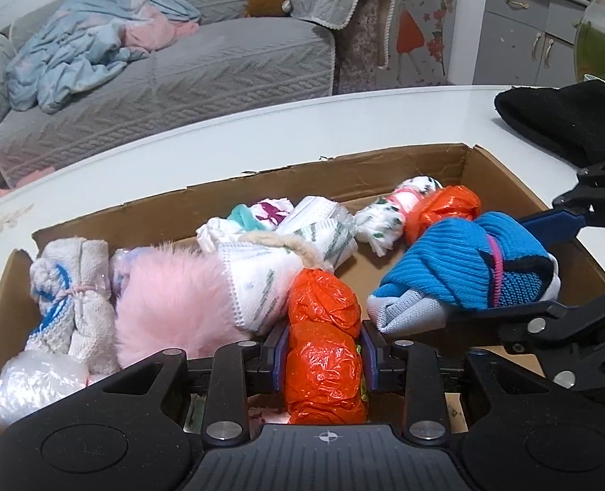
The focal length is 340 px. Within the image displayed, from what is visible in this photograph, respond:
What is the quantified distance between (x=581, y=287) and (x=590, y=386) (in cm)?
11.3

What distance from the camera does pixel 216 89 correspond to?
3.055ft

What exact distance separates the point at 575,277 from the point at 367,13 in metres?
1.120

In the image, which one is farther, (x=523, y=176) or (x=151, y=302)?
(x=523, y=176)

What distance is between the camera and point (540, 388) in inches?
2.49

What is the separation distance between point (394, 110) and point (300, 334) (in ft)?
1.063

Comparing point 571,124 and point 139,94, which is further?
point 139,94

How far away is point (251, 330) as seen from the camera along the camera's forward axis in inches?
5.44

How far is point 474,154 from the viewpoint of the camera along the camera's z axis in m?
0.214

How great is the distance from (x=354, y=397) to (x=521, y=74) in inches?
58.70

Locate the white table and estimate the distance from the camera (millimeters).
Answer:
[375, 118], 355 millimeters

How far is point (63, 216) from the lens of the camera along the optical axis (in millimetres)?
271

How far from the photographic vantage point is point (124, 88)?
2.735ft

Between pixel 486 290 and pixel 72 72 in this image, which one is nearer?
pixel 486 290

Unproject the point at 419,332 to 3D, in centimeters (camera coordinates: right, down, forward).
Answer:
(5.0, 3.7, 13.9)

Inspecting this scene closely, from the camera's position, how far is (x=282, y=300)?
0.488 ft

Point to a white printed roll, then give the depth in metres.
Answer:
(260, 279), 0.147 metres

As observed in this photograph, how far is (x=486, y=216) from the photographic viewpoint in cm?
15.3

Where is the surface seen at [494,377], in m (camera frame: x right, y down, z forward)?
(0.047, 0.033, 0.072)
